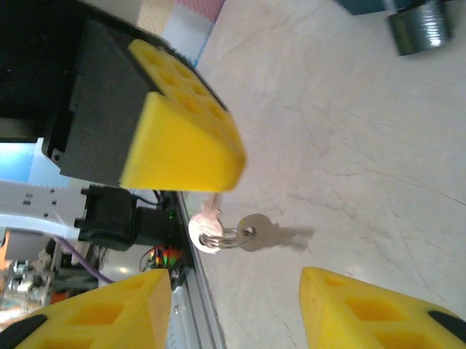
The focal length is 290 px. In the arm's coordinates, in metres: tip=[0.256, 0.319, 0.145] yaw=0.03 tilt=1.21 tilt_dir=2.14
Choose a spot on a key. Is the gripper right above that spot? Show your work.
Key: at (204, 223)
Where the gripper would land: (423, 298)
Offset right in the picture: about -0.015 m
Offset up in the picture: about 0.023 m
Picture right, in the arm's axes = (cos(yaw), sin(yaw)) = (cos(0.03), sin(0.03)) = (1.000, 0.030)
Picture up, in the arm's axes = (-sin(yaw), cos(yaw)) = (-0.030, 1.000)
Move = offset right * picture right + offset up * picture up = -0.015 * (1.000, 0.030) + 0.023 * (-0.030, 1.000) = (-0.016, 0.023) m
Goal = tip + move = (0.256, 0.319) + (-0.016, 0.023) = (0.240, 0.342) m
Distance to move = sqrt((-0.016)^2 + 0.023^2) = 0.028 m
Lined up (within 0.02 m)? 0.028 >= 0.02, so no
